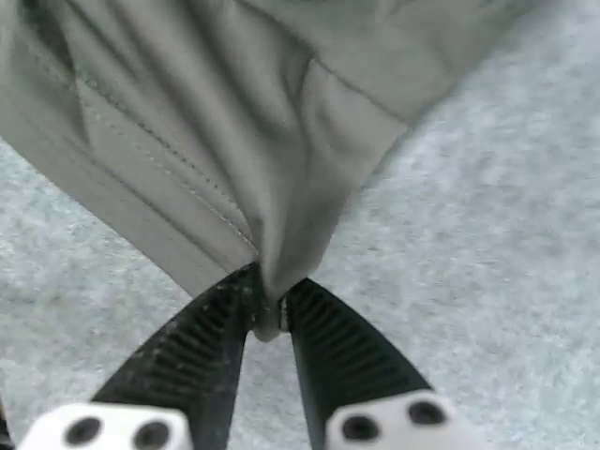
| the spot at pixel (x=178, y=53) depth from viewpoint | 13.6 cm. |
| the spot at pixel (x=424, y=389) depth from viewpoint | 8.4 cm. |
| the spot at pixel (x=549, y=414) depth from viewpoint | 25.5 cm. |
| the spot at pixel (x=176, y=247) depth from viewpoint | 16.2 cm. |
